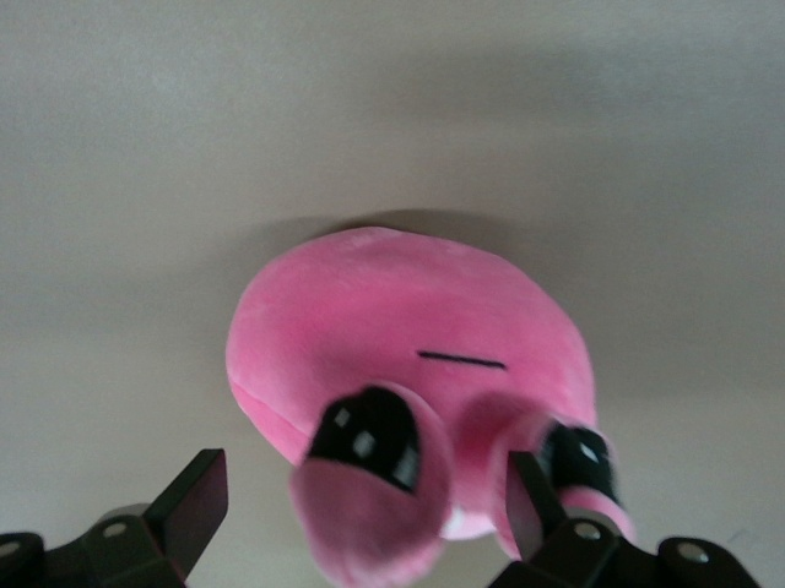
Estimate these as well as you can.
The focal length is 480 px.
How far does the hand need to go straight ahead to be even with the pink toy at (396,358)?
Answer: That'd be 2.0 centimetres.
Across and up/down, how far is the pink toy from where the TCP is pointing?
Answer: 1.0 centimetres to the right and 3.8 centimetres up should do it.
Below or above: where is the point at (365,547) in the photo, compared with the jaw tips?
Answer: The point at (365,547) appears below the jaw tips in the photo.
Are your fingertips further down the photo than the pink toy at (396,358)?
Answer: Yes.
